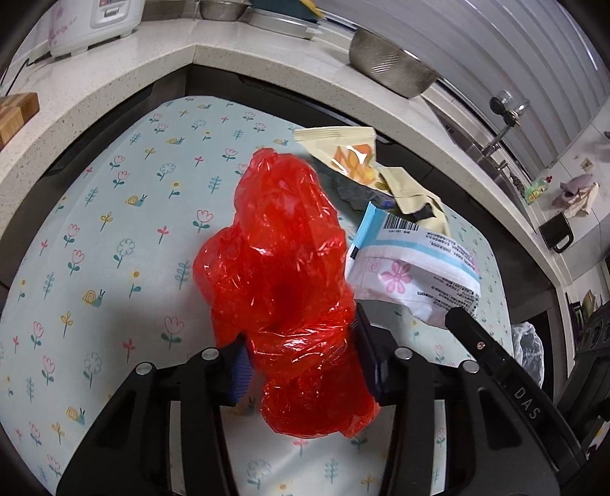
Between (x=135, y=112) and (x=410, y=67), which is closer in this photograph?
(x=135, y=112)

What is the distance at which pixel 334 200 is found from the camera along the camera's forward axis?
0.26 meters

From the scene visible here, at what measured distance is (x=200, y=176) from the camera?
0.21 metres

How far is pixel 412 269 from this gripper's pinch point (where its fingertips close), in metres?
0.08

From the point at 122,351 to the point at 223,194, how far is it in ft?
0.55

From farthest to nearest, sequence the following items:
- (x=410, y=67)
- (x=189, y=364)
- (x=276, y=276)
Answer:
(x=410, y=67), (x=276, y=276), (x=189, y=364)

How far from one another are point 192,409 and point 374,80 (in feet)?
2.05

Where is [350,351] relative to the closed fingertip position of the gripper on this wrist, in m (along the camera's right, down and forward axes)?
(0.021, 0.013, -0.030)

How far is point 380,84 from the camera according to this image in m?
0.44

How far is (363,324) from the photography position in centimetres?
9.8

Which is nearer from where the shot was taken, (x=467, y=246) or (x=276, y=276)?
(x=276, y=276)

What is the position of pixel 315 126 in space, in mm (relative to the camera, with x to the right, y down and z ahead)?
(17, -211, 370)

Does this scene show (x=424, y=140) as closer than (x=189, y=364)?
No

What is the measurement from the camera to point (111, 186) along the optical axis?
0.559ft

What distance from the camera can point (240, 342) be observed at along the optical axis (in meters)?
0.09

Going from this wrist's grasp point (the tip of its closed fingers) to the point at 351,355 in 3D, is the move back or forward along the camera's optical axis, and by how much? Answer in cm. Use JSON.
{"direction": "back", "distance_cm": 3.1}

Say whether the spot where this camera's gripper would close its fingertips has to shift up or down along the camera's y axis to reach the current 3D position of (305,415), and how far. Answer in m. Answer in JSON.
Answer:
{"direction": "down", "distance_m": 0.046}

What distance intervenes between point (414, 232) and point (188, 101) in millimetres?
358

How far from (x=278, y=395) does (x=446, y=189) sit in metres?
0.50

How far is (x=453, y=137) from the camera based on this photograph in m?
0.75

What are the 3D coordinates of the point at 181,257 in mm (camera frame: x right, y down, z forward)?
(-99, 8, 169)

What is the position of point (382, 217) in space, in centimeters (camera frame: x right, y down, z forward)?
(5.7, -2.2, 16.8)

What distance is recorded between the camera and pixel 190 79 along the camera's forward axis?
310 mm

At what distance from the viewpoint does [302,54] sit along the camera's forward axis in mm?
366

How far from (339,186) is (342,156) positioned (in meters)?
0.03

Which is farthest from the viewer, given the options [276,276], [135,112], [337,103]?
[337,103]

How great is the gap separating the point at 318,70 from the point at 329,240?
0.39 metres
